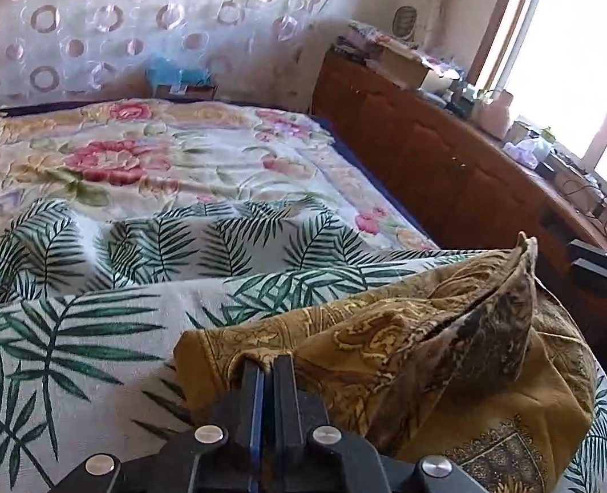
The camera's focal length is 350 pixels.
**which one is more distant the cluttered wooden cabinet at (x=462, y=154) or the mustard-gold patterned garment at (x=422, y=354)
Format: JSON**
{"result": "cluttered wooden cabinet"}

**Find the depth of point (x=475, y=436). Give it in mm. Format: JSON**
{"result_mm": 138}

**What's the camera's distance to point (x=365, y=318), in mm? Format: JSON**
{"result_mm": 152}

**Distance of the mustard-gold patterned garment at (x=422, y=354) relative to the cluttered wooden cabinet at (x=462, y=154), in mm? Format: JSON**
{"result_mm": 1395}

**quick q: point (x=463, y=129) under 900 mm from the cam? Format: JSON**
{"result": false}

